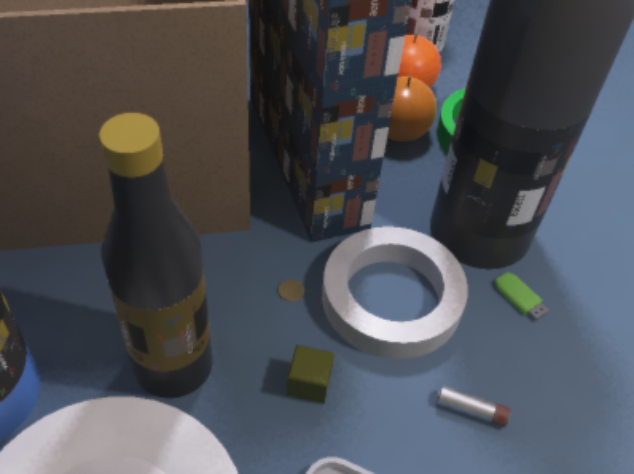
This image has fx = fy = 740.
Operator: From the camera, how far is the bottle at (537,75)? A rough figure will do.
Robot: 0.48 m
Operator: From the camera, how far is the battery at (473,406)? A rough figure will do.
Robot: 0.53 m
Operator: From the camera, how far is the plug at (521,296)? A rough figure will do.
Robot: 0.60 m
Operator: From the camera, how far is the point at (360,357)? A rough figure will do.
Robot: 0.57 m
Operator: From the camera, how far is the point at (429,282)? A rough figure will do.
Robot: 0.61 m
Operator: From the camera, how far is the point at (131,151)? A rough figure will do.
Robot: 0.37 m
